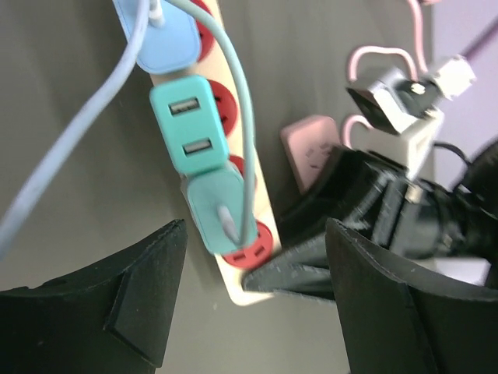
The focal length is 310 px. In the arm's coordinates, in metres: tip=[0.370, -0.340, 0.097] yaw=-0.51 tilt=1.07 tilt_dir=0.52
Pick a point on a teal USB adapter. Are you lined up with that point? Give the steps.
Teal USB adapter: at (191, 128)
Going straight down, the gripper lands at: (175, 213)
Error right in the image ≈ -0.032 m, ignoring height (the point only appears right of the landing spot because of the viewpoint)
Error up in the image ≈ 0.044 m
Image right, in the arm's axes = (cos(yaw), sin(yaw)) = (cos(-0.51), sin(-0.51)) = (0.873, -0.488)
Image up, in the arm's axes = (-sin(yaw), cos(yaw)) = (0.488, 0.873)
Move = error right · image right + error up · image up = -0.032 · (0.873, -0.488) + 0.044 · (0.488, 0.873) = (-0.006, 0.054) m
New position = tip + move = (0.370, -0.340) + (-0.006, 0.054) = (0.364, -0.286) m
Length of the move = √((-0.006)² + 0.054²) = 0.054 m
Lined up (within 0.02 m)? 0.054 ≥ 0.02, so no
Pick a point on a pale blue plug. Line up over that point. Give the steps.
Pale blue plug: at (167, 39)
Going straight down, the gripper lands at: (175, 213)
Error right in the image ≈ -0.045 m
Error up in the image ≈ 0.078 m
Image right, in the arm's axes = (cos(yaw), sin(yaw)) = (cos(-0.51), sin(-0.51)) = (0.873, -0.488)
Image up, in the arm's axes = (-sin(yaw), cos(yaw)) = (0.488, 0.873)
Move = error right · image right + error up · image up = -0.045 · (0.873, -0.488) + 0.078 · (0.488, 0.873) = (-0.001, 0.090) m
New position = tip + move = (0.370, -0.340) + (-0.001, 0.090) = (0.369, -0.250) m
Length of the move = √((-0.001)² + 0.090²) = 0.090 m
Lined up before the move (within 0.02 m)? 0.090 ≥ 0.02, so no
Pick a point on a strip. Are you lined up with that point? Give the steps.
Strip: at (247, 292)
Going straight down, the gripper lands at: (175, 213)
Error right in the image ≈ 0.041 m
Error up in the image ≈ -0.057 m
Image right, in the arm's axes = (cos(yaw), sin(yaw)) = (cos(-0.51), sin(-0.51)) = (0.873, -0.488)
Image up, in the arm's axes = (-sin(yaw), cos(yaw)) = (0.488, 0.873)
Move = error right · image right + error up · image up = 0.041 · (0.873, -0.488) + (-0.057) · (0.488, 0.873) = (0.008, -0.070) m
New position = tip + move = (0.370, -0.340) + (0.008, -0.070) = (0.378, -0.410) m
Length of the move = √(0.008² + (-0.070)²) = 0.070 m
Lined up (within 0.02 m)? 0.070 ≥ 0.02, so no
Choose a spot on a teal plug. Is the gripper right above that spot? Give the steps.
Teal plug: at (216, 209)
Going straight down, the gripper lands at: (175, 213)
Error right in the image ≈ -0.013 m, ignoring height (the point only appears right of the landing spot because of the viewpoint)
Error up in the image ≈ 0.009 m
Image right, in the arm's axes = (cos(yaw), sin(yaw)) = (cos(-0.51), sin(-0.51)) = (0.873, -0.488)
Image up, in the arm's axes = (-sin(yaw), cos(yaw)) = (0.488, 0.873)
Move = error right · image right + error up · image up = -0.013 · (0.873, -0.488) + 0.009 · (0.488, 0.873) = (-0.007, 0.014) m
New position = tip + move = (0.370, -0.340) + (-0.007, 0.014) = (0.363, -0.326) m
Length of the move = √((-0.007)² + 0.014²) = 0.016 m
Lined up (within 0.02 m)? 0.016 < 0.02, so yes
